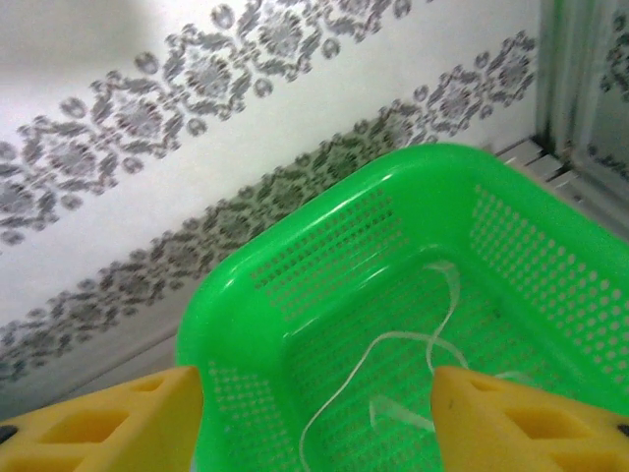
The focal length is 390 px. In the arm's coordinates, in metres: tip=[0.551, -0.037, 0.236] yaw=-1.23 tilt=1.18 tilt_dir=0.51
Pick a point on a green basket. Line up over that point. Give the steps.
Green basket: pixel (278, 324)
Where the gripper would land: below the image
Error right in the image ≈ -0.112 m
Error up in the image ≈ 0.128 m
Image right, in the arm's axes = (cos(yaw), sin(yaw)) = (cos(-1.23), sin(-1.23)) = (0.334, -0.942)
Image up, in the arm's axes = (-sin(yaw), cos(yaw)) = (0.942, 0.334)
Move = error right · image right + error up · image up = -0.112 · (0.334, -0.942) + 0.128 · (0.942, 0.334) = (0.083, 0.148) m
New position = tip + move = (0.551, -0.037) + (0.083, 0.148) = (0.634, 0.111) m
Length of the move = √(0.083² + 0.148²) = 0.170 m
Lined up already (within 0.02 m)? 0.170 ≥ 0.02, so no
